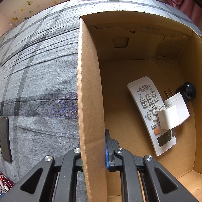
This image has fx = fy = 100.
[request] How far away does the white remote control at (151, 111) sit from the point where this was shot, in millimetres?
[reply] About 137 millimetres.
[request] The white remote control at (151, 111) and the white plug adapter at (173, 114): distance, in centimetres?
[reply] Around 3.8 centimetres, point to point.
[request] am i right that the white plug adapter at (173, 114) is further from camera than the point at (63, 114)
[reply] Nope
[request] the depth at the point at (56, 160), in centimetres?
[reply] Close to 6.4 centimetres.
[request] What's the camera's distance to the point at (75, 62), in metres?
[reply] It's about 0.211 metres away.
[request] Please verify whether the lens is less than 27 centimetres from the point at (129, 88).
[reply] Yep
